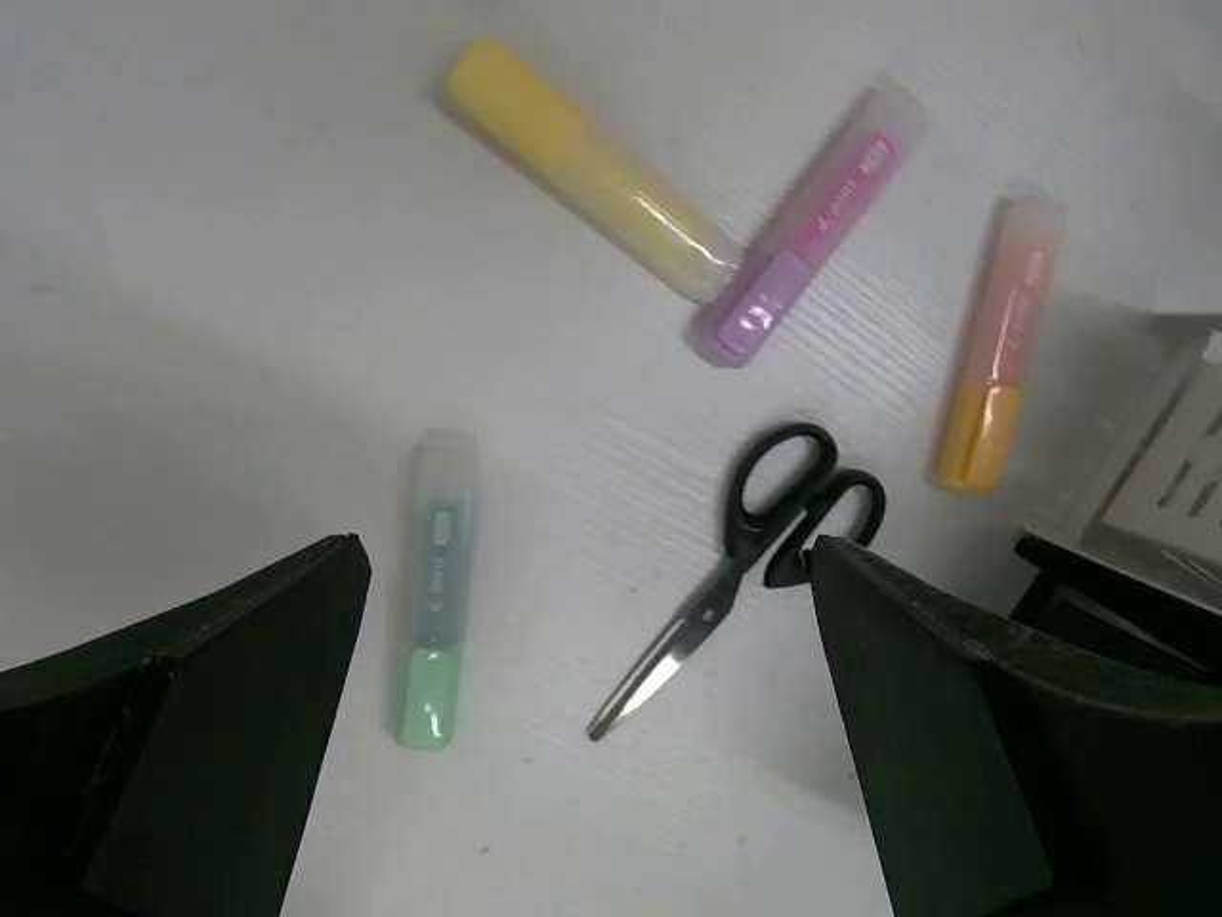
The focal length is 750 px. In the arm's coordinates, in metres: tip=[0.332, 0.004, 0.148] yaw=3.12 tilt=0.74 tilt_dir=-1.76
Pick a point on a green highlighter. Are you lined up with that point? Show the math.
Green highlighter: at (447, 459)
Where the gripper would land if lowered vertically: (544, 454)
Gap right in the picture: about -0.036 m
Gap up in the picture: about 0.000 m
Picture right, in the arm's axes = (cos(yaw), sin(yaw)) = (cos(3.12), sin(3.12)) = (-1.000, 0.022)
Picture up, in the arm's axes = (-sin(yaw), cos(yaw)) = (-0.022, -1.000)
Move = gap right * picture right + gap up * picture up = -0.036 * (-1.000, 0.022) + 0.000 * (-0.022, -1.000) = (0.036, -0.001) m
Target = tip + move = (0.332, 0.004) + (0.036, -0.001) = (0.368, 0.003) m
Distance to move = sqrt(0.036^2 + (-0.001)^2) = 0.036 m
Lined up (within 0.02 m)? 0.036 >= 0.02, so no
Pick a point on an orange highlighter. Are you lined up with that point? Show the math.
Orange highlighter: at (982, 419)
Where the gripper would land if lowered vertically: (544, 454)
Gap right in the picture: about 0.171 m
Gap up in the picture: about 0.013 m
Picture right, in the arm's axes = (cos(yaw), sin(yaw)) = (cos(3.12), sin(3.12)) = (-1.000, 0.022)
Picture up, in the arm's axes = (-sin(yaw), cos(yaw)) = (-0.022, -1.000)
Move = gap right * picture right + gap up * picture up = 0.171 * (-1.000, 0.022) + 0.013 * (-0.022, -1.000) = (-0.171, -0.009) m
Target = tip + move = (0.332, 0.004) + (-0.171, -0.009) = (0.161, -0.005) m
Distance to move = sqrt((-0.171)^2 + (-0.009)^2) = 0.171 m
Lined up (within 0.02 m)? 0.171 >= 0.02, so no
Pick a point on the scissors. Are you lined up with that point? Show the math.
Scissors: at (816, 488)
Where the gripper would land if lowered vertically: (544, 454)
Gap right in the picture: about 0.106 m
Gap up in the picture: about -0.015 m
Picture right, in the arm's axes = (cos(yaw), sin(yaw)) = (cos(3.12), sin(3.12)) = (-1.000, 0.022)
Picture up, in the arm's axes = (-sin(yaw), cos(yaw)) = (-0.022, -1.000)
Move = gap right * picture right + gap up * picture up = 0.106 * (-1.000, 0.022) + (-0.015) * (-0.022, -1.000) = (-0.106, 0.017) m
Target = tip + move = (0.332, 0.004) + (-0.106, 0.017) = (0.226, 0.021) m
Distance to move = sqrt((-0.106)^2 + 0.017^2) = 0.107 m
Lined up (within 0.02 m)? 0.107 >= 0.02, so no
